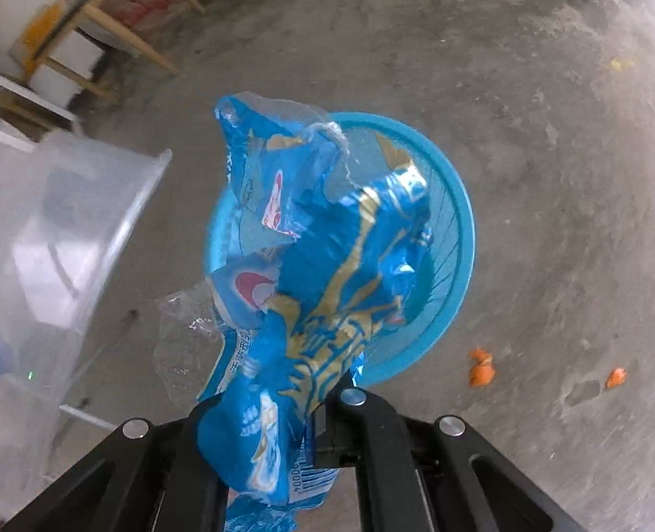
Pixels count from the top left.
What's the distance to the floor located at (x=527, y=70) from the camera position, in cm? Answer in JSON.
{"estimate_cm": 43.5}
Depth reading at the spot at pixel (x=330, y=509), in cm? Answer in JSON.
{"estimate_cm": 43.2}
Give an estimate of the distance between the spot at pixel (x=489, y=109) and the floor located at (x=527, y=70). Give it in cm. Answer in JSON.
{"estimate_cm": 14.3}
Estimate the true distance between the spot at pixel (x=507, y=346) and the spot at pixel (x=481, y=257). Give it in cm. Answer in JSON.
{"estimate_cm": 13.4}
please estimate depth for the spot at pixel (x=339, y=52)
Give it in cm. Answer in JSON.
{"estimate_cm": 58.1}
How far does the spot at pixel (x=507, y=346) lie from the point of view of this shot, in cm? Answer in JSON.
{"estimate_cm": 39.7}
